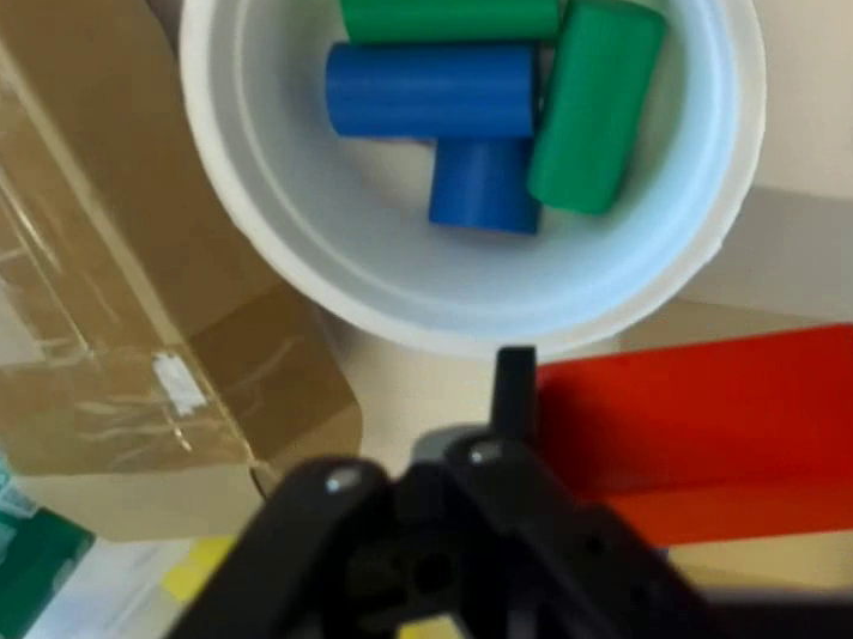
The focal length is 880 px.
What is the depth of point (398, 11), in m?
0.23
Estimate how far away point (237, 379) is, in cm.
27.9
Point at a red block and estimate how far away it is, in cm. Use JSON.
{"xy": [712, 436], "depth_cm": 14.9}
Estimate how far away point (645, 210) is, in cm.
25.5
